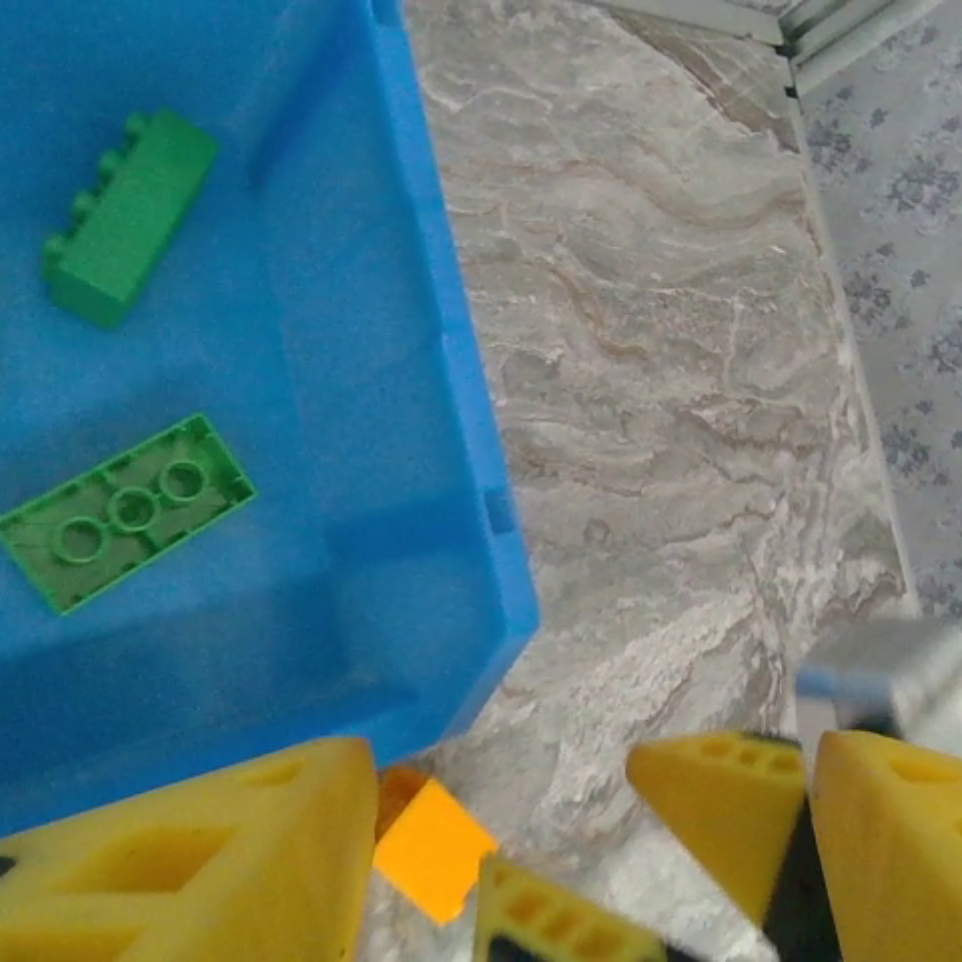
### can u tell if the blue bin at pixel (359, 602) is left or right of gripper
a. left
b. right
a. left

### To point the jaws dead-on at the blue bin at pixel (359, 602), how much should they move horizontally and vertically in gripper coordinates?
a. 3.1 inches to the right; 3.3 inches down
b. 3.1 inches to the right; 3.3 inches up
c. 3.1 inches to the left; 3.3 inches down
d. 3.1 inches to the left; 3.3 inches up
c. 3.1 inches to the left; 3.3 inches down

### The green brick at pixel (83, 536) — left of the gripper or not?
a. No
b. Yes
b. Yes

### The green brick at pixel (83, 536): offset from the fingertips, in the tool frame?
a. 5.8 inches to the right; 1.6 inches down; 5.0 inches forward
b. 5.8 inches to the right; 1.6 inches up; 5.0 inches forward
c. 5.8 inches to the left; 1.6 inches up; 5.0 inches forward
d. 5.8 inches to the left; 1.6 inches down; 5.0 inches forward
d. 5.8 inches to the left; 1.6 inches down; 5.0 inches forward

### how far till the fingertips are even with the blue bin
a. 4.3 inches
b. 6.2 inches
b. 6.2 inches

